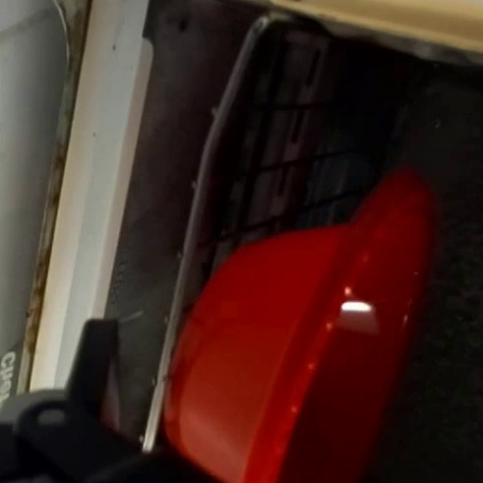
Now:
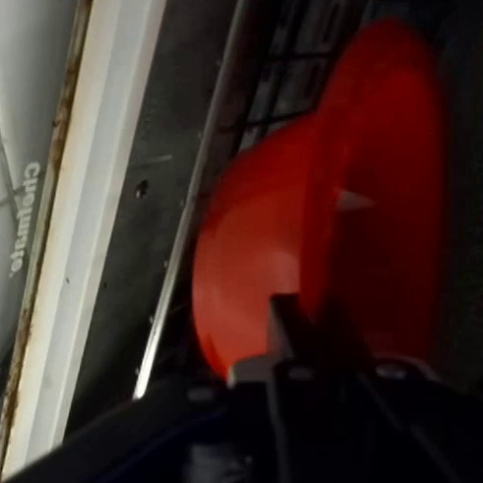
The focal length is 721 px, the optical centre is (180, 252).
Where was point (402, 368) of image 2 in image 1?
on the gripper
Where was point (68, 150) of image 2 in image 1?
[42, 331]
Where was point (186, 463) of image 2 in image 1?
on the gripper
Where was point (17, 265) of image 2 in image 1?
out of view
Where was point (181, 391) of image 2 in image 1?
on the gripper
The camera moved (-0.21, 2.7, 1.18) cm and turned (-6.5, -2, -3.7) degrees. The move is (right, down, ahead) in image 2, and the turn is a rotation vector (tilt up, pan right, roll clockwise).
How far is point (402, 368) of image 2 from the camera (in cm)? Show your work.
Match in image 1: it moves with the camera, so can't triangulate
Estimated depth: about 13.0 cm
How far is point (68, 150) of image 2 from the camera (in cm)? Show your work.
Match in image 1: (42, 331)
Lens distortion: small
Corrected for the turn = (42, 331) rotated by (6.5, 2, 3.7) degrees = (66, 241)
Parallax in y = 241 - 150 = 91 px
Pixels from centre = 241 - 252 = -11 px
Depth = (focal length * move down - pixels from centre * move ahead) / parallax = (721 * 2.7 - (-11) * 1.18) / 91 = (1946.7 - (-12.98)) / 91 = 1959.68 / 91 = 21.5 cm
